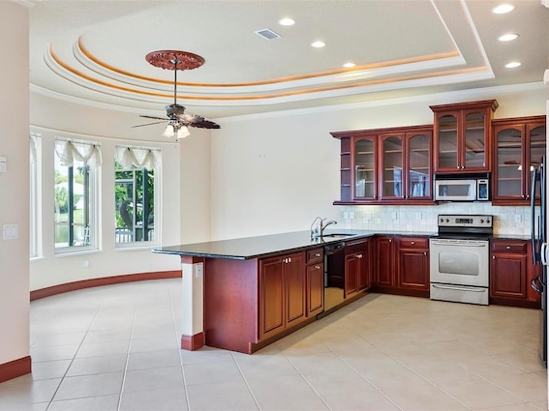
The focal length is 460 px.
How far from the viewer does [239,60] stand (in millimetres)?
5405

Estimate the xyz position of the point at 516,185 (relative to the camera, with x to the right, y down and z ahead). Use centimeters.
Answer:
(297, -25, 559)

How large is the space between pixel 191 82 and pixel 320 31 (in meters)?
2.58

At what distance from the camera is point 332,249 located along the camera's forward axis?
5.09 meters

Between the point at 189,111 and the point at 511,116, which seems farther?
the point at 189,111

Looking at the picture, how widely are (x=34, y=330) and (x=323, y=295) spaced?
2989 millimetres

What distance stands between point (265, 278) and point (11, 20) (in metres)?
2.77

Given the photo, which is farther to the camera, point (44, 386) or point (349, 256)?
point (349, 256)

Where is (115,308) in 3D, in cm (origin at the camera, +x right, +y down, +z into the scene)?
(-192, 126, 559)

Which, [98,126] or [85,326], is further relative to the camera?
[98,126]

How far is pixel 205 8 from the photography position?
3.95 meters

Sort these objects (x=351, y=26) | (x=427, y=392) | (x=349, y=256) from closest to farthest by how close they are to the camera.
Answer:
(x=427, y=392) < (x=351, y=26) < (x=349, y=256)

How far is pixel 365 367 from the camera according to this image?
11.7 feet

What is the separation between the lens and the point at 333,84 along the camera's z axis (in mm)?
6158

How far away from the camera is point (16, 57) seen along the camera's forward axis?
340 centimetres

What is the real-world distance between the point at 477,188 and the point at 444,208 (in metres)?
0.64

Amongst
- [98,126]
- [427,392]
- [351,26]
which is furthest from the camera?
[98,126]

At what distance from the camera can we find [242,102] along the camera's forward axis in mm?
7054

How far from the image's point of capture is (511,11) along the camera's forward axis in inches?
141

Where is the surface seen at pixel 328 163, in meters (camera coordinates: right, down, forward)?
(0.85, -0.65, 7.16)

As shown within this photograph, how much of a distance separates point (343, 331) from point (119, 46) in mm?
3817

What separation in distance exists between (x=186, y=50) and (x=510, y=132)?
4.01 metres

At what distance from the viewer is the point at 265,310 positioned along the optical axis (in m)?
4.00
